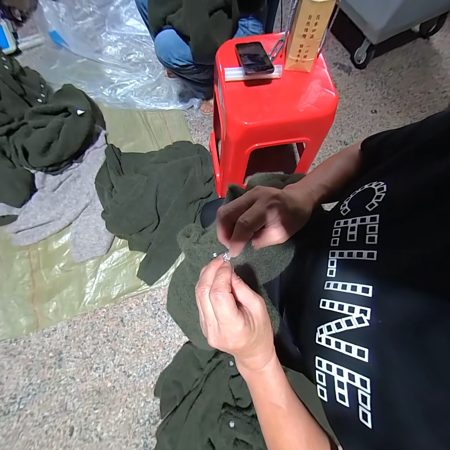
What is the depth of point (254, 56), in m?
0.51
